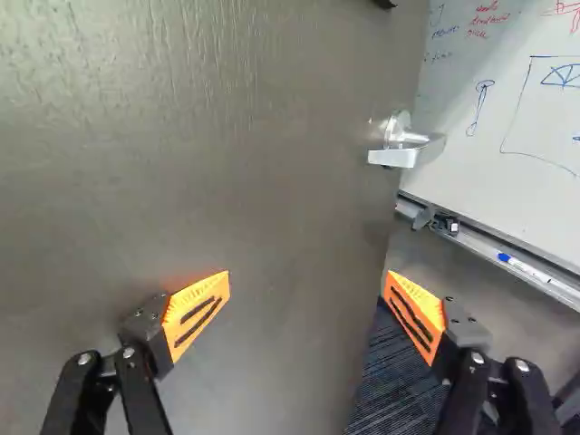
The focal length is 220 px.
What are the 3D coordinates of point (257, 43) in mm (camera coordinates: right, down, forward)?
(-27, -122, 144)

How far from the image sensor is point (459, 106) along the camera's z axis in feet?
2.202

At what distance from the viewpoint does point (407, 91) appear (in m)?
0.331

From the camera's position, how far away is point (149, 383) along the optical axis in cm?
8.9

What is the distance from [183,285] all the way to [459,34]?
959 millimetres

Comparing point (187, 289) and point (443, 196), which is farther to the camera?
point (443, 196)

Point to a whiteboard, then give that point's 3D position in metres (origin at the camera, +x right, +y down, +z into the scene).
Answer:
(508,118), at (0.557, -0.285, 0.558)

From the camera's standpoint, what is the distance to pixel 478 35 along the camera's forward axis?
0.583m

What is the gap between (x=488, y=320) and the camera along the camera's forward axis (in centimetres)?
82.6

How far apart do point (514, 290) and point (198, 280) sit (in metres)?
1.014

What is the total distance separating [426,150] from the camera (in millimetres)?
271

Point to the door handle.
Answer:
(404, 146)

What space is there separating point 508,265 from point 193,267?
0.777m

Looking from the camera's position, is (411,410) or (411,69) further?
(411,410)

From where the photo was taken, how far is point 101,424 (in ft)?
0.298

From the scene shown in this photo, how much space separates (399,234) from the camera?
1.223 meters

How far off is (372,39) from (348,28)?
0.048 meters

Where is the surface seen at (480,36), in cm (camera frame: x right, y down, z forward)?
(50.6, -52.6, 57.7)

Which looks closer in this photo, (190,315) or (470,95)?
(190,315)
